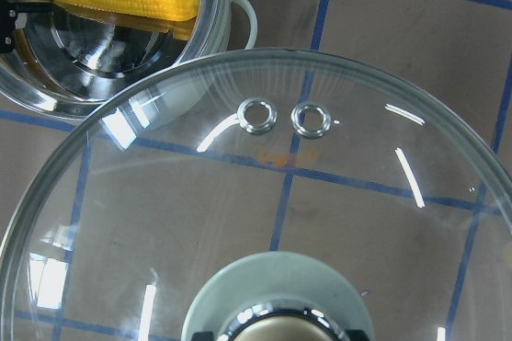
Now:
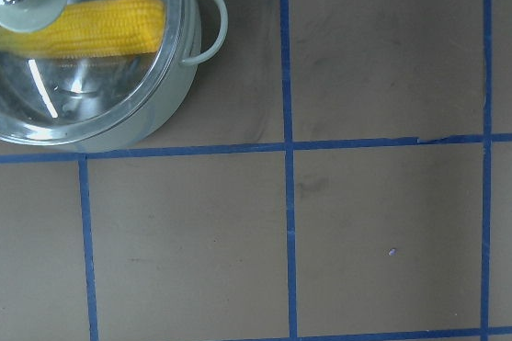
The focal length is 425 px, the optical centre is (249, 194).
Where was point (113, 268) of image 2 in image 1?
[93, 247]
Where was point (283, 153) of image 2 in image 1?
[283, 175]
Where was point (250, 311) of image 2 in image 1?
hidden
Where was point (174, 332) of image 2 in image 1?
hidden
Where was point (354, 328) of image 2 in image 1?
out of view
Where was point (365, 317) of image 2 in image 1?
out of view
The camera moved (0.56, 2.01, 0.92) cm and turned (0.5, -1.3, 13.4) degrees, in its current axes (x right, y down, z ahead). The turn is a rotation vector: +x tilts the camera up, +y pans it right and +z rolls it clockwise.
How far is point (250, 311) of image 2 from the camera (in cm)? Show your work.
In image 1: hidden, so can't triangulate
Estimated depth ≈ 51.8 cm
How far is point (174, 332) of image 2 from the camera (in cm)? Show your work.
In image 1: hidden, so can't triangulate
Estimated depth ≈ 51.9 cm
